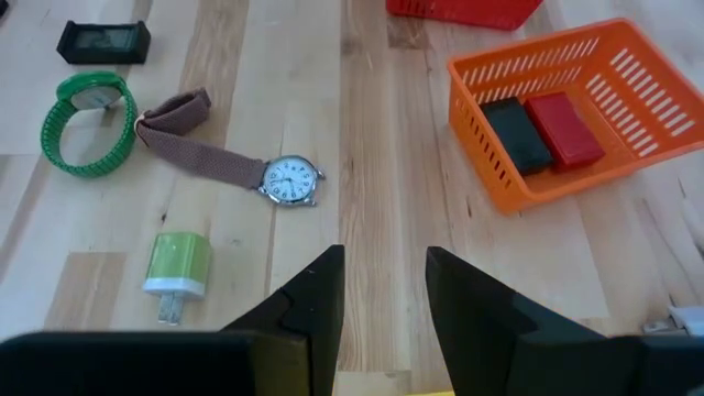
i need the depth for the spot at (22, 173)
[1] 9.2 centimeters [2] 15.4 centimeters [3] 25.7 centimeters [4] 5.5 centimeters
3
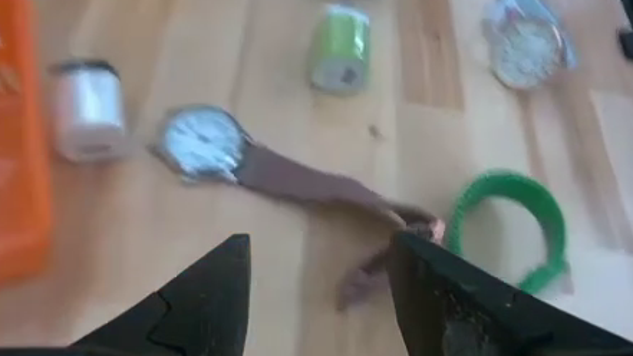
i need the depth for the spot at (495, 106)
[1] 39.8 centimeters [2] 20.1 centimeters [3] 28.3 centimeters
3
